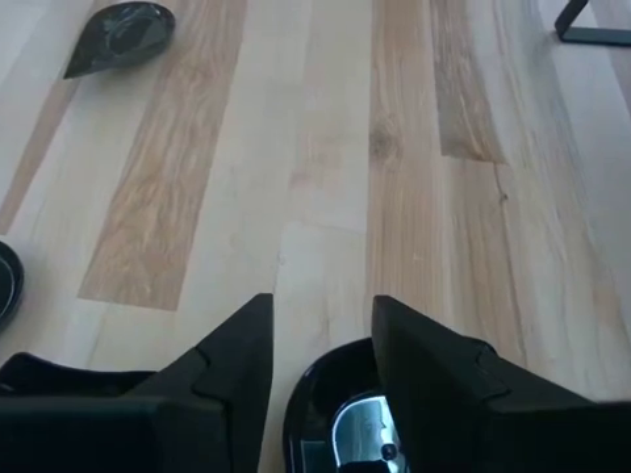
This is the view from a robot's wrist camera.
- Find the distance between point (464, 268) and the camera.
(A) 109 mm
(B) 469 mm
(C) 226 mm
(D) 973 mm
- C
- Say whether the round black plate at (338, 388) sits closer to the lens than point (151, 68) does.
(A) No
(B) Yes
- B
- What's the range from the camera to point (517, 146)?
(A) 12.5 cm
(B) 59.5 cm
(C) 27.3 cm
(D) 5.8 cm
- C
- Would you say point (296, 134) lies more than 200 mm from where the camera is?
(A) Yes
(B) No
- A
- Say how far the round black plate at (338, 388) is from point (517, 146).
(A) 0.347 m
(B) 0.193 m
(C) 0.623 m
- B
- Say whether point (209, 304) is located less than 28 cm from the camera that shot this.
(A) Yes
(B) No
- A
